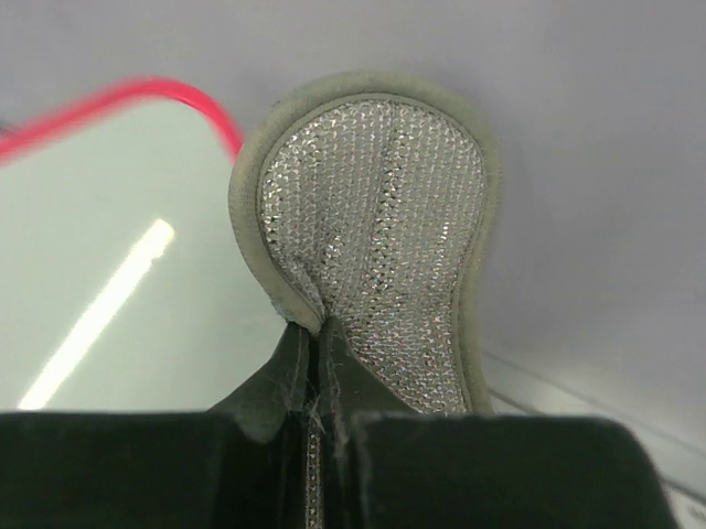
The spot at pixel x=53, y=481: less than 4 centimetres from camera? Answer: Yes.
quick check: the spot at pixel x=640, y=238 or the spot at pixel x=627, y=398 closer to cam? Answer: The spot at pixel x=640, y=238.
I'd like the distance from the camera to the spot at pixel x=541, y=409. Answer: 27 centimetres.
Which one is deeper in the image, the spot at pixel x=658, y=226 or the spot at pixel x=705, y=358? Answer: The spot at pixel x=705, y=358.
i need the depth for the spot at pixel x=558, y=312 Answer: 22 centimetres.
